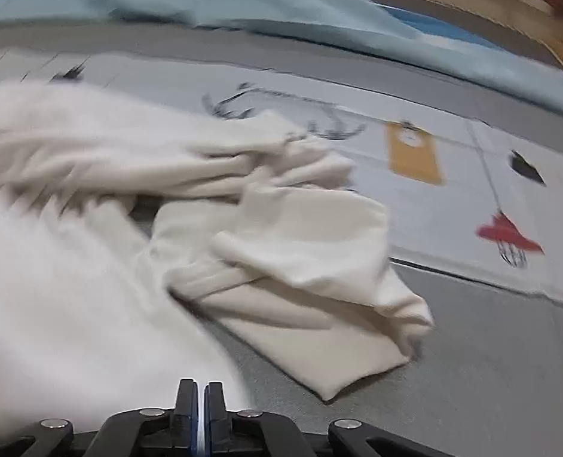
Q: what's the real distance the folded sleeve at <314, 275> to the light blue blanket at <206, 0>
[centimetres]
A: about 65 cm
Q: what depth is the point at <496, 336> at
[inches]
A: about 13 in
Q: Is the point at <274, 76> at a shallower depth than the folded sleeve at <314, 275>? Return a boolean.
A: false
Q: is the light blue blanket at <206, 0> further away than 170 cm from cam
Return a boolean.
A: false
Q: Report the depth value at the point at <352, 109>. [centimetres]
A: about 56 cm
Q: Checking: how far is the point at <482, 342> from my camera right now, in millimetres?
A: about 322 mm
